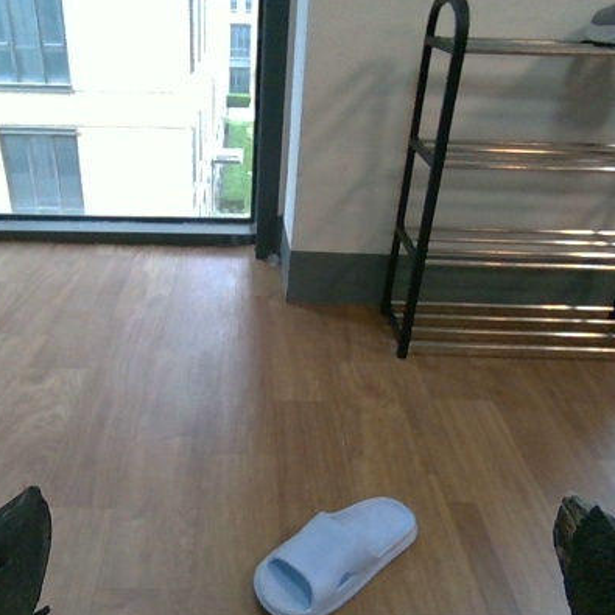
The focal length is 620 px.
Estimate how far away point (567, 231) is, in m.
1.207
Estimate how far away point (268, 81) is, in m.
1.380
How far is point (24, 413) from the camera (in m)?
0.983
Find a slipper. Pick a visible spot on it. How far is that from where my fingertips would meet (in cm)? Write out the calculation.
Where the fingertips would meet: at (295, 510), depth ≈ 10.2 cm
Slipper: at (315, 572), depth ≈ 64.4 cm
Ahead = object depth - fingertip depth = 64.4 - 10.2 = 54.2 cm
Right of the fingertips ≈ 6.9 cm
Down from the fingertips ≈ 17.8 cm
Distance = √(ahead² + right² + down²) = √(54.2² + 6.9² + 17.8²) = 57.5 cm
